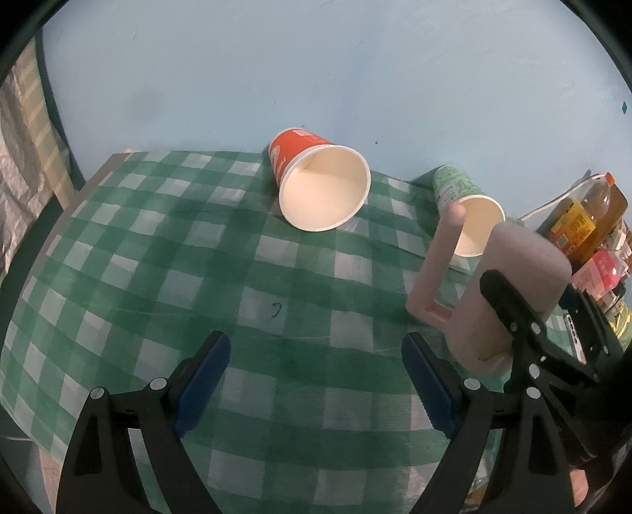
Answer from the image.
Roughly how much farther back than the green checked tablecloth at (277,277) is the point at (503,157)? Answer unknown if you can't see it. Answer: By about 8.3 centimeters.
Give the pixel coordinates of the green paper cup. Answer unknown if you can't see it. Answer: (470,207)
I'm trying to figure out how much farther back the point at (399,251) is than the point at (352,311). Any idea? Answer: Approximately 5.4 centimeters.
How far into the scene is the red paper cup, counting from the camera? Answer unknown if you can't see it. Answer: It's about 24.0 centimeters away.
Give the depth of the point at (195,306) relative to the camera. Answer: 16.5 centimeters.
